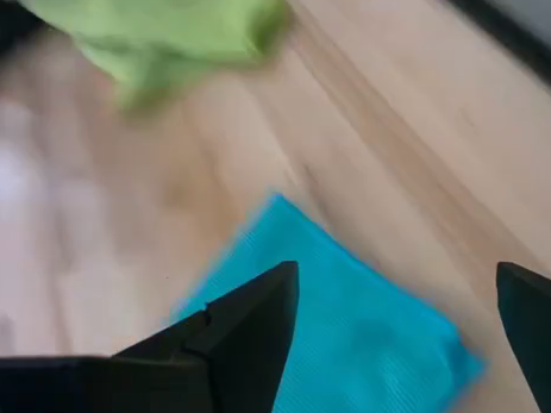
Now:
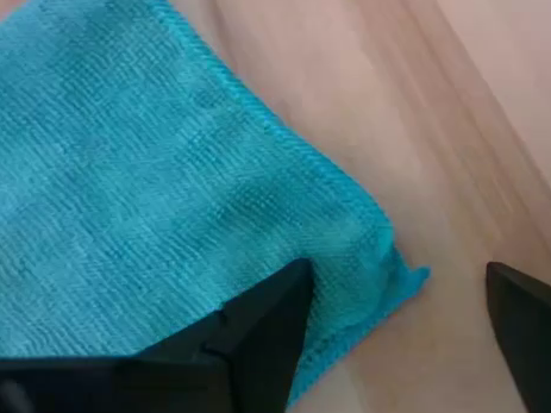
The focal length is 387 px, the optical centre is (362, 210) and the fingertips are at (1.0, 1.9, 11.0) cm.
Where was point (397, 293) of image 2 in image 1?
[467, 374]
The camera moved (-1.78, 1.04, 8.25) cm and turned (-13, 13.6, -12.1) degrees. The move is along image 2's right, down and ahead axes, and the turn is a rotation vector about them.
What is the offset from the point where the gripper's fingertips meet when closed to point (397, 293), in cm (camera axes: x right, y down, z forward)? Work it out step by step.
Same point in image 1: (467, 374)
Lens distortion: small
Corrected for the turn = (467, 374) rotated by (13, -13.6, 12.1) degrees = (345, 283)
Parallax in x = 345 − 397 = -52 px
Pixels from centre = 345 − 362 = -17 px
Depth = (focal length × move right − pixels from centre × move ahead) / parallax = (387 × (-1.78) − (-17) × 8.25) / (-52) = (-688.86 − (-140.25)) / (-52) = -548.61 / (-52) = 10.6 cm
Right of the camera = (x − centre x) × depth / focal length = (397 − 362) × 10.6 / 387 = 1.0 cm
Down from the camera = (y − centre y) × depth / focal length = (293 − 210) × 10.6 / 387 = 2.3 cm
Offset = (right, down, depth) − fingertips = (1.0, 2.3, 10.6) − (1.0, 1.9, 11.0) = (0.0, 0.4, -0.4) cm
Between the fingers? yes
